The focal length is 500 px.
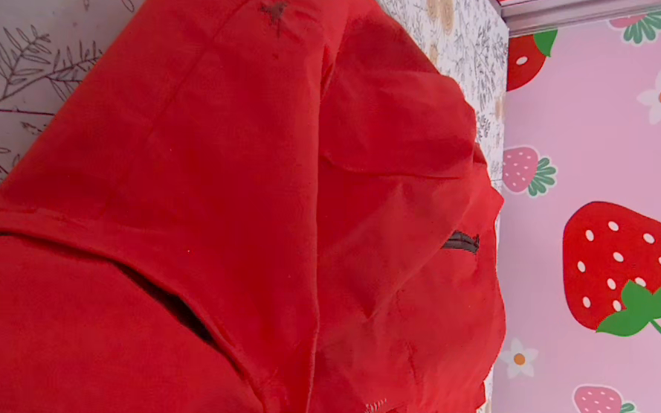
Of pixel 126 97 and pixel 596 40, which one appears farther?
pixel 596 40

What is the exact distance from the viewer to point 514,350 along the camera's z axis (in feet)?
2.496

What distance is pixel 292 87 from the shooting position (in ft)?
0.625

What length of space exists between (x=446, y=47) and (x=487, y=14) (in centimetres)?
15.0

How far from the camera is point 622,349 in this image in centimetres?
67.7

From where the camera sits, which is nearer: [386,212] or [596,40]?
[386,212]

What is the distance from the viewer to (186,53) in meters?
0.183

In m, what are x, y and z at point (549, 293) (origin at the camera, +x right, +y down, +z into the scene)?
(0.335, 0.128, 0.736)

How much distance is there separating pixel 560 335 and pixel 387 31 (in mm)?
611

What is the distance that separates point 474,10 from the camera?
58.4 cm

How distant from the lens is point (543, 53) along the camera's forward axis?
0.753 meters

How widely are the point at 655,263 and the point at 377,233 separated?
592mm

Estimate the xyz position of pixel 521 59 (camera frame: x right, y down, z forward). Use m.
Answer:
(0.285, -0.197, 0.771)

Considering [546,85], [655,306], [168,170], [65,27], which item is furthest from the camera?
[546,85]

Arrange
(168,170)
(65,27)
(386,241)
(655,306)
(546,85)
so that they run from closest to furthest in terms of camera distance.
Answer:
(168,170)
(65,27)
(386,241)
(655,306)
(546,85)

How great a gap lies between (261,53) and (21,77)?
0.077 meters

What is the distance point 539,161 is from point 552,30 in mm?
170

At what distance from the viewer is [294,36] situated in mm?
199

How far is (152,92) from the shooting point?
6.81 inches

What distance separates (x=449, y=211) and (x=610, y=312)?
55.6cm

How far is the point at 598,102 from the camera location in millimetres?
712

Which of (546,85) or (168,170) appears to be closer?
(168,170)

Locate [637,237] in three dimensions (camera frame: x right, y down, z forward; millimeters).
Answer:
(428, 43, 676)
